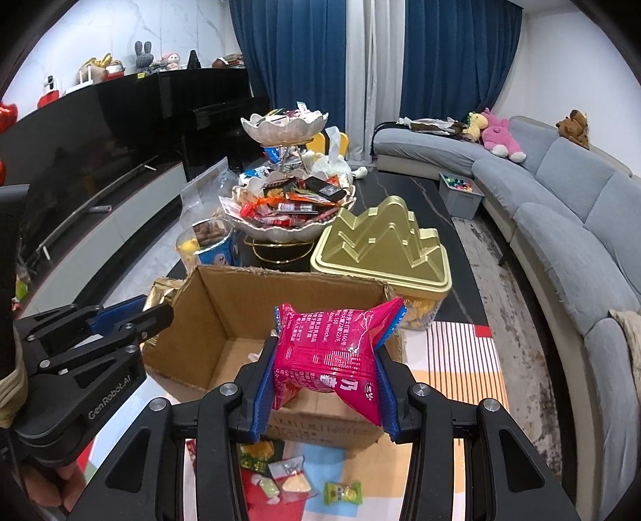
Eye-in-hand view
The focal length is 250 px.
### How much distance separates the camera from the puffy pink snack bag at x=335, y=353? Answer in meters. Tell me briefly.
Roughly 0.09m.

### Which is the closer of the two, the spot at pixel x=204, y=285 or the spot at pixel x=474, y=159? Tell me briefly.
Closer: the spot at pixel x=204, y=285

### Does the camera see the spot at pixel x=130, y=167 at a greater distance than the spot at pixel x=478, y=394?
Yes

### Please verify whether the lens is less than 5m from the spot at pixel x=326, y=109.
Yes

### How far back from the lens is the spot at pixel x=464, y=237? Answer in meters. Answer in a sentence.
It's 1.30m away.

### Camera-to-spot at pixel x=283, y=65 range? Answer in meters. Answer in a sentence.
The camera is 1.72m from the spot at pixel x=283, y=65.

